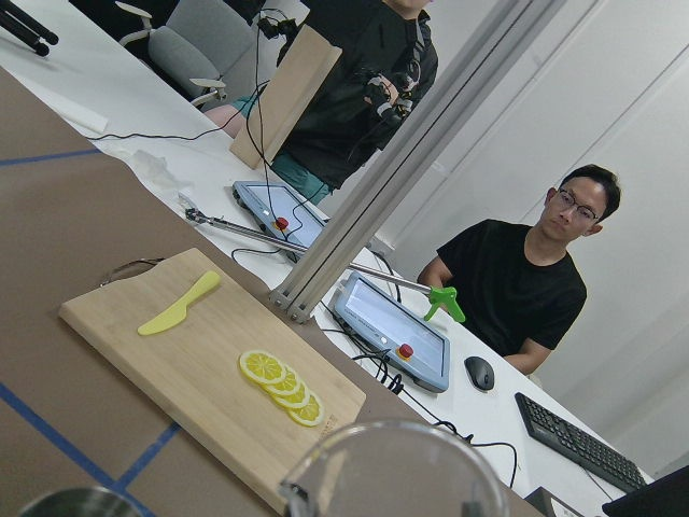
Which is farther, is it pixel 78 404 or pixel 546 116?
pixel 546 116

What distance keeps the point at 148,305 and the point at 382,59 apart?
0.891 metres

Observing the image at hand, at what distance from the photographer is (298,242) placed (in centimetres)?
114.7

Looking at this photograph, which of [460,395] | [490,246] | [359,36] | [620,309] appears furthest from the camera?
[620,309]

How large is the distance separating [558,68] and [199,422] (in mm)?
2327

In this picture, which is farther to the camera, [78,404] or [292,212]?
[292,212]

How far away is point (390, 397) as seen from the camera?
762mm

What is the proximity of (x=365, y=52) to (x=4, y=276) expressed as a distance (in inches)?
37.99

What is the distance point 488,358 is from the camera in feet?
4.573

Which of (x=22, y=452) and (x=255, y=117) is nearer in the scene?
(x=22, y=452)

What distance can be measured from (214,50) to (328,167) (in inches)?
43.77

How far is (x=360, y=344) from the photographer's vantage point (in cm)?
102.2

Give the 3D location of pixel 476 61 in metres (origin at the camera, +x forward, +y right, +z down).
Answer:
(0.596, 0.156, -0.233)

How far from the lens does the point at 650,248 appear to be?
239.7cm

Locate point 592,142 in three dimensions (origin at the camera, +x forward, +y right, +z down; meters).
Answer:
(2.318, 1.150, -0.532)

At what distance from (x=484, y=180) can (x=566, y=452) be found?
1562 mm

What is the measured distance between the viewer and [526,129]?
2378mm

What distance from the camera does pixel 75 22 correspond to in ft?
4.681

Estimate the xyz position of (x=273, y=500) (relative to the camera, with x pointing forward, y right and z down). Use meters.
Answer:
(0.495, -0.071, 0.242)

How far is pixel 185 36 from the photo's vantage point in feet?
7.898

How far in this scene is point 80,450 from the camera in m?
0.428

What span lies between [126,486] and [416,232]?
7.661 ft

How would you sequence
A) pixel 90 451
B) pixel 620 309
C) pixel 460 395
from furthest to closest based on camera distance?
pixel 620 309, pixel 460 395, pixel 90 451
